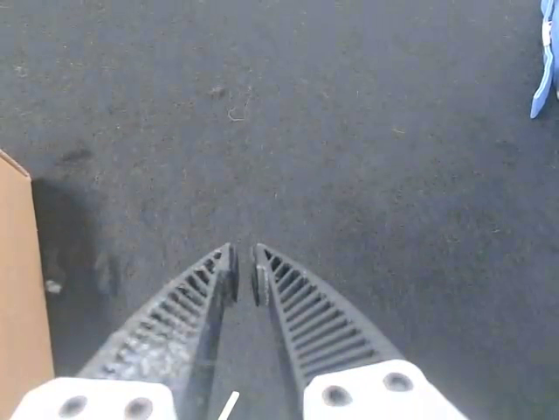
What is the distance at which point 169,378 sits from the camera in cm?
8.2

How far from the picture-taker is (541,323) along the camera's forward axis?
17.8 centimetres

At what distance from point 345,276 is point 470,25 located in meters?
0.178

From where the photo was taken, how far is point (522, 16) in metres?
0.246

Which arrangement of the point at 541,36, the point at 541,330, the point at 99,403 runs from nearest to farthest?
the point at 99,403 → the point at 541,330 → the point at 541,36

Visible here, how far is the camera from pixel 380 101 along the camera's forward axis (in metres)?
0.231

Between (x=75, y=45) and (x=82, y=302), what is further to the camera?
(x=75, y=45)

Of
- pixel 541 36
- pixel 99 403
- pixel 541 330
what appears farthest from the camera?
pixel 541 36

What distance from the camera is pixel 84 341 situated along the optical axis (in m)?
0.193

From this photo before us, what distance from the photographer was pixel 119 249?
21.0cm

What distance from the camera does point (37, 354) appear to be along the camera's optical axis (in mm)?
176

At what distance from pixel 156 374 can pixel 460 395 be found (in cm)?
14.3

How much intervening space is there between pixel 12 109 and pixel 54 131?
0.038 m

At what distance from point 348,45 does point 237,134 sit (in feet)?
0.301

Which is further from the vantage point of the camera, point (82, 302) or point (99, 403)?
point (82, 302)

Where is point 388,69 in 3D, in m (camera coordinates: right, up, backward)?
(0.070, 0.082, -0.240)

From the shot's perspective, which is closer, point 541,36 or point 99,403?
point 99,403

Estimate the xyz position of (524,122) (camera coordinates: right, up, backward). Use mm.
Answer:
(138, 46, -217)

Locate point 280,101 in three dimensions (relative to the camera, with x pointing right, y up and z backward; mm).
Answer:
(5, 63, -238)

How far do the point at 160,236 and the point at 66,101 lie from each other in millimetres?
117

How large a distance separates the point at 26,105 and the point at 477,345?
0.949 ft

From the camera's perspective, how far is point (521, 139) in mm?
213

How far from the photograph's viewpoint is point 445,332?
0.180m
